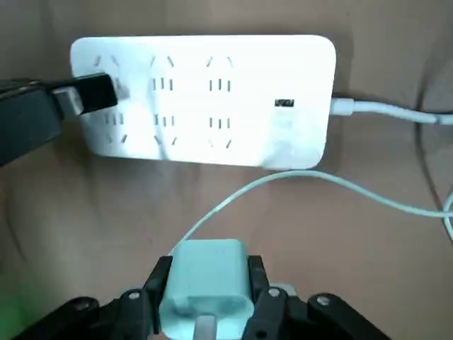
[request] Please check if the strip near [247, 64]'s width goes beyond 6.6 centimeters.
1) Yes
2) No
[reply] 1) Yes
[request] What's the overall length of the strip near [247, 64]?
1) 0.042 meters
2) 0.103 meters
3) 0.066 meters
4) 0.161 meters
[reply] 4) 0.161 meters
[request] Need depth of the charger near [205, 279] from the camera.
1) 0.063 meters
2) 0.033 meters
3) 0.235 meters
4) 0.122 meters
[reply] 4) 0.122 meters
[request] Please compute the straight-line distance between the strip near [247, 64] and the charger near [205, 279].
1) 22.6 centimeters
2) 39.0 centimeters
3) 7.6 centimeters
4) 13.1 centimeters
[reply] 4) 13.1 centimeters
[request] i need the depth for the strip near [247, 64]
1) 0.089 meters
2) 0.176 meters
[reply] 2) 0.176 meters
